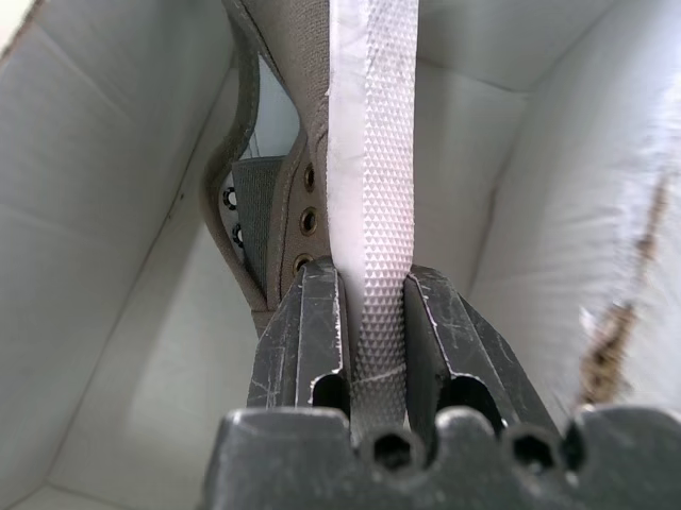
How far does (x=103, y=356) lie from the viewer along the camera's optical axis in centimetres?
19.9

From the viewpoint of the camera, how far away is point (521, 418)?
0.190ft

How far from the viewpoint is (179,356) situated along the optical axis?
0.202 metres

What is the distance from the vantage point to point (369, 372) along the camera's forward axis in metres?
0.081

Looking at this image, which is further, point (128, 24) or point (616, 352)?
point (128, 24)

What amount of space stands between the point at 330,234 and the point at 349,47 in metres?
0.036

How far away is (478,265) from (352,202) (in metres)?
0.137

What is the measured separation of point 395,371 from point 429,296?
0.059 feet

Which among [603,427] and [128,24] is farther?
[128,24]

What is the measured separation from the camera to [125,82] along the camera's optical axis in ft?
0.455

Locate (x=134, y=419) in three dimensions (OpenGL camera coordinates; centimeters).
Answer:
(-9.5, -7.7, -19.5)

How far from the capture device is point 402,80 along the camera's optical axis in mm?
83

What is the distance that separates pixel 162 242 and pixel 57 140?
9.0 centimetres

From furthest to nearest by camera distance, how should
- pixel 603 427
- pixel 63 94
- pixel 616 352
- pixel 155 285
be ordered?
pixel 155 285
pixel 63 94
pixel 616 352
pixel 603 427

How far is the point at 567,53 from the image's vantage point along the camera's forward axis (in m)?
0.168

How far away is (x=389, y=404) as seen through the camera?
83 mm

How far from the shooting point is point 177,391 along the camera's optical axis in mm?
199

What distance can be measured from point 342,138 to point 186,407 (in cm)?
16.6

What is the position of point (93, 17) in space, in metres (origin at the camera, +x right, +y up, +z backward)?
(-0.068, 0.066, -0.116)

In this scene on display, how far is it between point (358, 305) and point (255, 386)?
0.085ft

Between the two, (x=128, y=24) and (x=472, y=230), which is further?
(x=472, y=230)

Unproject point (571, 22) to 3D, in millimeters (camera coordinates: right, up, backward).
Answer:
(87, 86, -157)

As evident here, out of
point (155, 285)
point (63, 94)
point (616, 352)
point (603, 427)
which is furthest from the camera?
point (155, 285)
